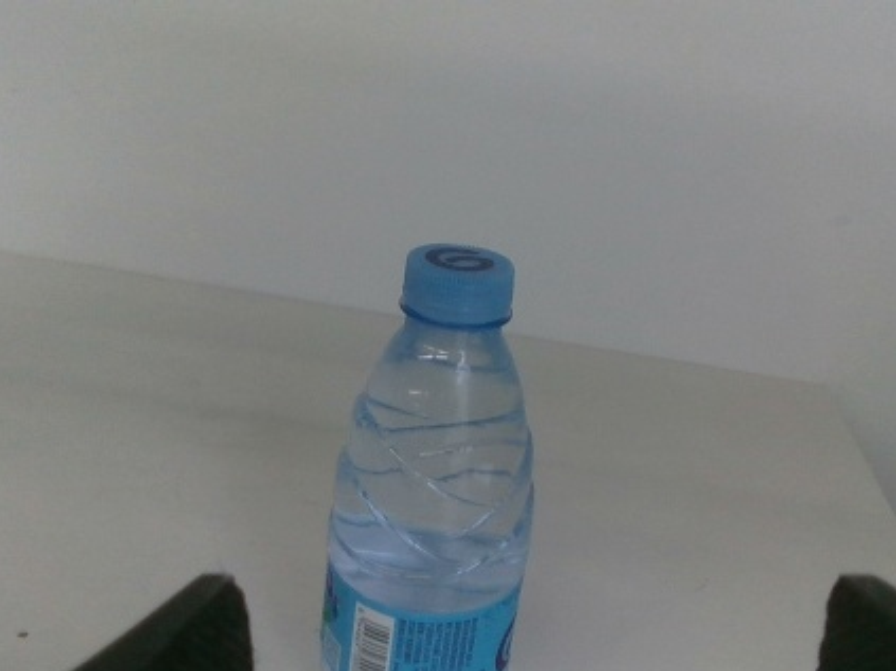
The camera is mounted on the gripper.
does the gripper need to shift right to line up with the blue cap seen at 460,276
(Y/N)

N

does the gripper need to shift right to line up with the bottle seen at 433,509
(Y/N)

N

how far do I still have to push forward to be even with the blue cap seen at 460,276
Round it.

16 cm

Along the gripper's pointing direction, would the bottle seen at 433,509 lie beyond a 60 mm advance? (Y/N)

Y

